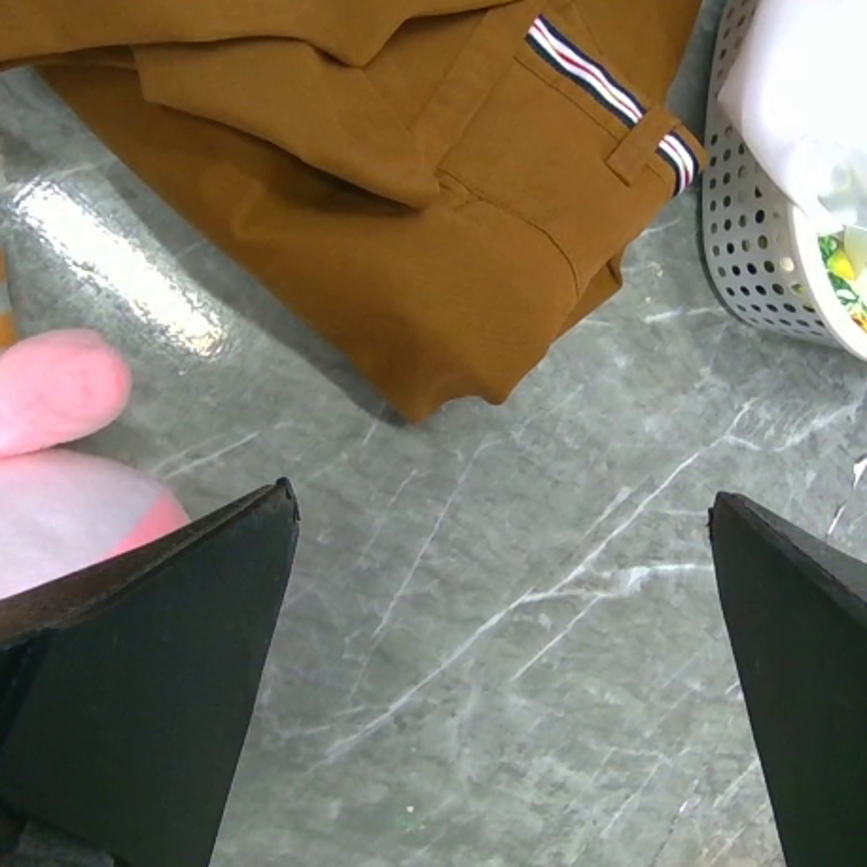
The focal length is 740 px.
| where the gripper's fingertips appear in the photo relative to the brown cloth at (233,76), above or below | below |
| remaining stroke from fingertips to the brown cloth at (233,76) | 11 centimeters |
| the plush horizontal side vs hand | left |
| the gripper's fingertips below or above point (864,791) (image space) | above |
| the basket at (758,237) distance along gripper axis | 20 centimeters |
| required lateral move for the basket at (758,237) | right |
